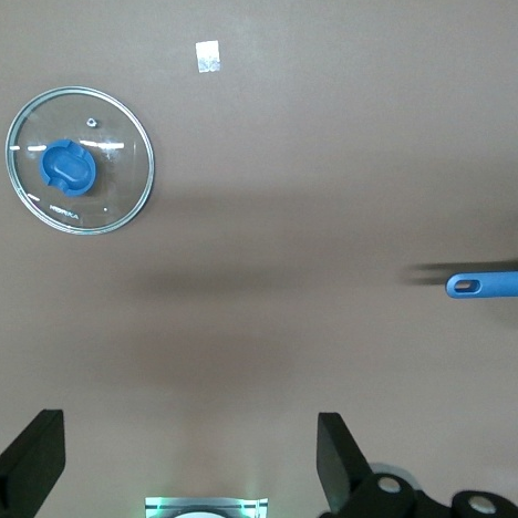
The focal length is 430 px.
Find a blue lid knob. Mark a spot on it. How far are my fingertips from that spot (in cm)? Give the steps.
Where the fingertips would meet: pixel (193, 419), depth ≈ 16.4 cm
Blue lid knob: pixel (68, 168), depth ≈ 47.2 cm
Forward = object depth − fingertip depth = 47.2 − 16.4 = 30.8 cm
Right of the fingertips ≈ -15.8 cm
Down from the fingertips ≈ -16.0 cm
Straight-line distance = √(forward² + right² + down²) = √(30.8² + (-15.8)² + (-16.0)²) = 38.1 cm
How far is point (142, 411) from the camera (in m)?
0.623
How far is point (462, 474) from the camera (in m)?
0.669
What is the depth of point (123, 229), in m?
0.532
